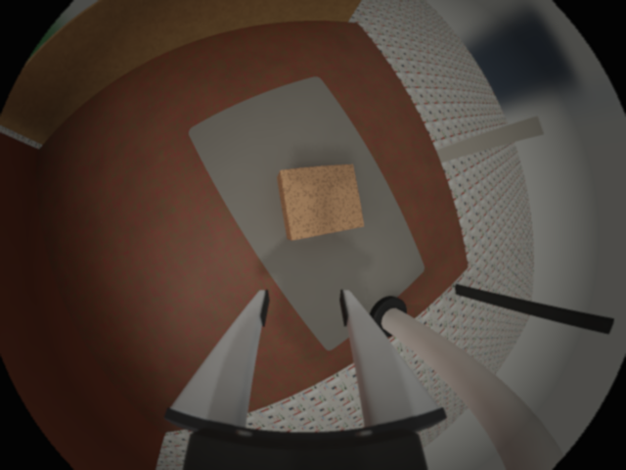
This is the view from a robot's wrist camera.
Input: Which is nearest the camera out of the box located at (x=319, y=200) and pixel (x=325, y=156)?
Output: the box located at (x=319, y=200)
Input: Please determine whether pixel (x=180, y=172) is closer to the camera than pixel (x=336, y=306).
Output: yes
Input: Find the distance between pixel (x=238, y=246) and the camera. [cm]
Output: 31.5 cm
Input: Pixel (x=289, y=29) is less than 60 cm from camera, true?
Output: yes
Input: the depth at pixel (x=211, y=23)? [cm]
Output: 26.4 cm
